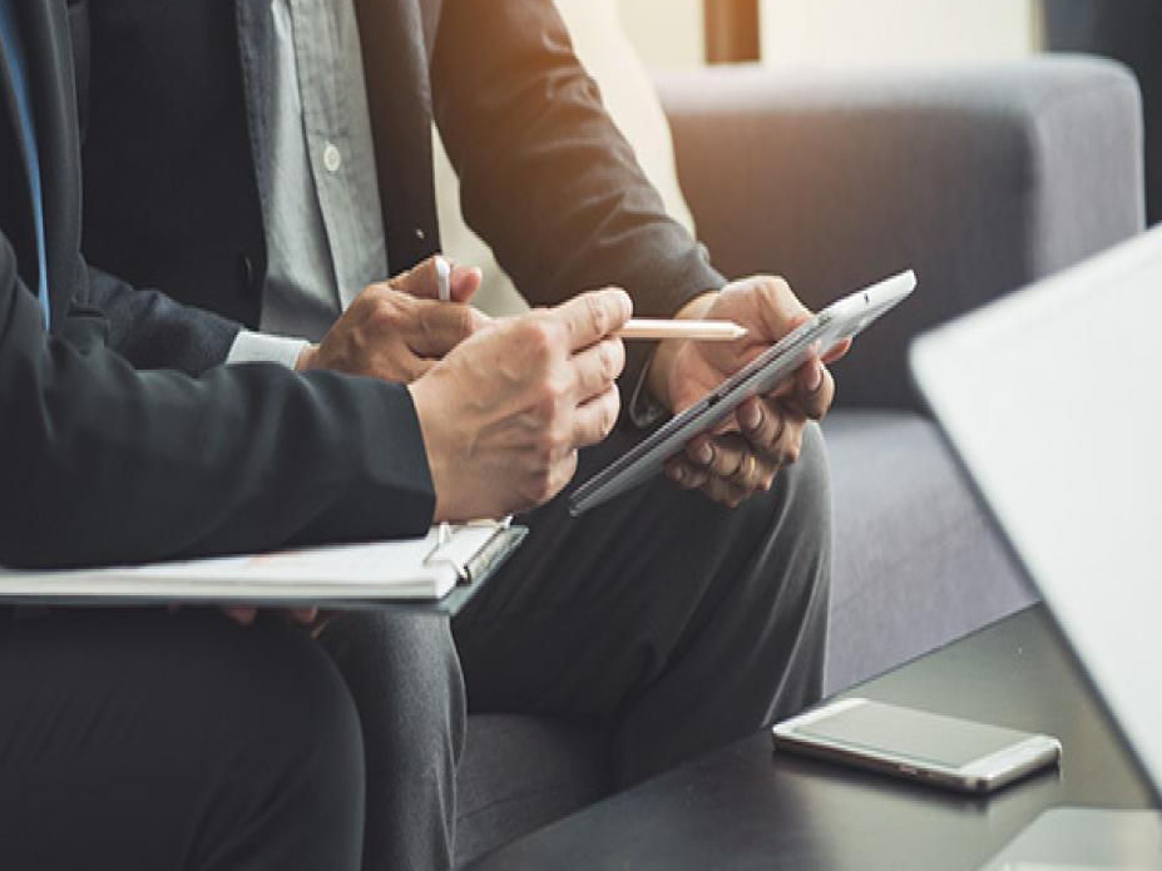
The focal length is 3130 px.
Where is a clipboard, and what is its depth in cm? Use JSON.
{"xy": [247, 575], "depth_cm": 134.5}
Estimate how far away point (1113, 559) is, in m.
1.076
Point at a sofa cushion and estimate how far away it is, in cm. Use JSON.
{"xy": [905, 547], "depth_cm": 211.6}
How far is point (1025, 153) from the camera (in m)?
2.326
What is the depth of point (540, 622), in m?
1.799
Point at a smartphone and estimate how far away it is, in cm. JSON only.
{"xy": [919, 745], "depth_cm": 145.9}
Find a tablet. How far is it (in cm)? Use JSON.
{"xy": [742, 387], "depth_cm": 155.6}
